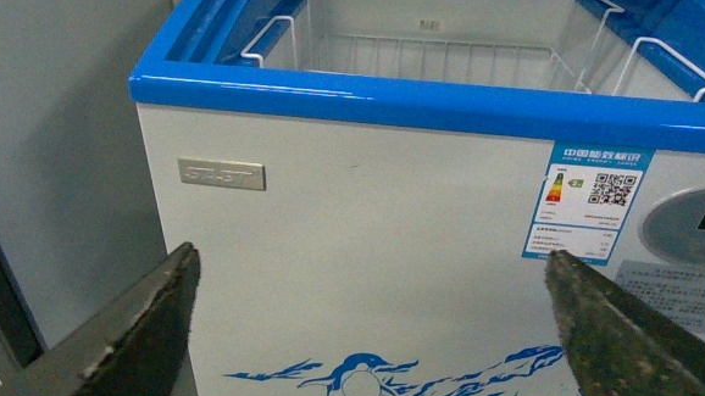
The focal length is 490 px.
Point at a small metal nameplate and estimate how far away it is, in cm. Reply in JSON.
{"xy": [201, 172], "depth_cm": 39.1}
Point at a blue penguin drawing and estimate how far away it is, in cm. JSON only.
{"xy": [354, 386], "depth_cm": 50.5}
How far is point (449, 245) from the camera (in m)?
0.387
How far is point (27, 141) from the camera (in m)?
0.569
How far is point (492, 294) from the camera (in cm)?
40.7
